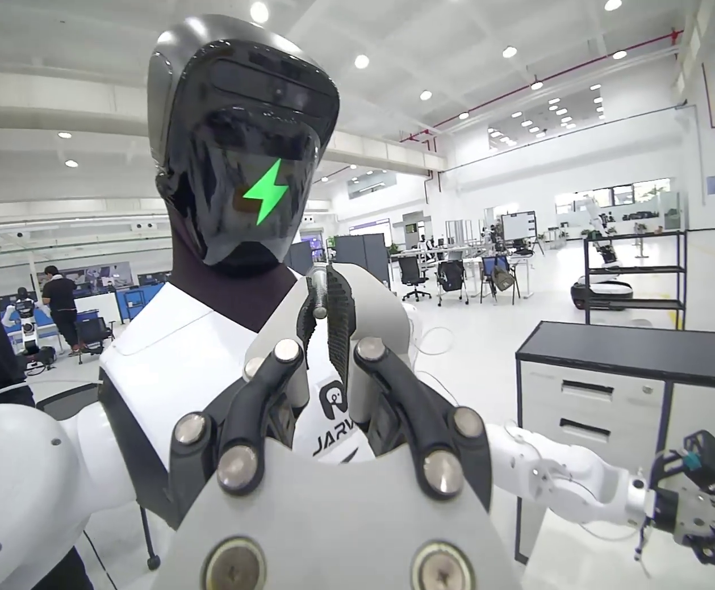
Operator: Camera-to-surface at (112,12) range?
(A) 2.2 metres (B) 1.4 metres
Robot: (A)
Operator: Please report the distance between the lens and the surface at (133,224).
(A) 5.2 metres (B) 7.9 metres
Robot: (A)
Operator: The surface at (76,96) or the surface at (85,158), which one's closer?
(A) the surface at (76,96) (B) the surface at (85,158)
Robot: (A)
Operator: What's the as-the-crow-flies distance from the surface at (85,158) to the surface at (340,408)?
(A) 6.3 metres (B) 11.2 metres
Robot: (A)
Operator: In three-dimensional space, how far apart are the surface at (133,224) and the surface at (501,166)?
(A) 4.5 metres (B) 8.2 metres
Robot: (B)
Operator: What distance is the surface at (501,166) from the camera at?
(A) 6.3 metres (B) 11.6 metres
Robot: (A)
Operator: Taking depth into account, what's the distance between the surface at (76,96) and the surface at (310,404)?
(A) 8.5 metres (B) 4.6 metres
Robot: (B)
